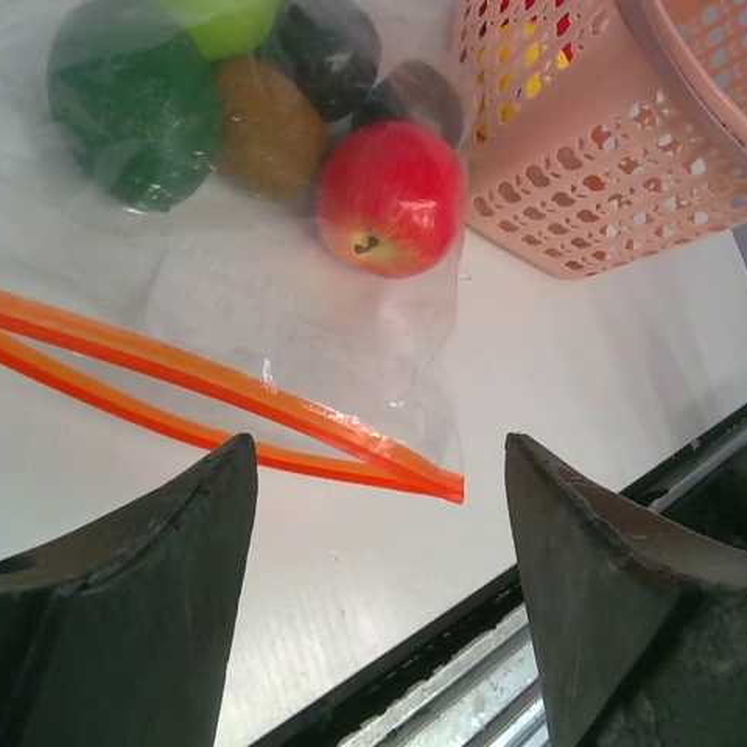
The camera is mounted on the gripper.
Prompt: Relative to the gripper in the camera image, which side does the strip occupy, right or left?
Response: Left.

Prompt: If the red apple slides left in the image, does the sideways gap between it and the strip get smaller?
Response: Yes.

